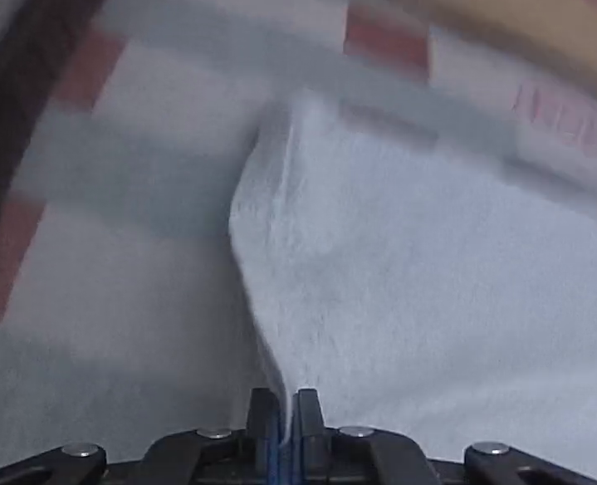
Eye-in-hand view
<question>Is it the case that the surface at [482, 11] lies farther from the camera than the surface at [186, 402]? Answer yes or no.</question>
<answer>yes</answer>
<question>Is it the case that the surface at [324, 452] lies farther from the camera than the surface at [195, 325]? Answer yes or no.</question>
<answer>no</answer>
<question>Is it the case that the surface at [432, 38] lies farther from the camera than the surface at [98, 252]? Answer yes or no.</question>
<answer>yes</answer>
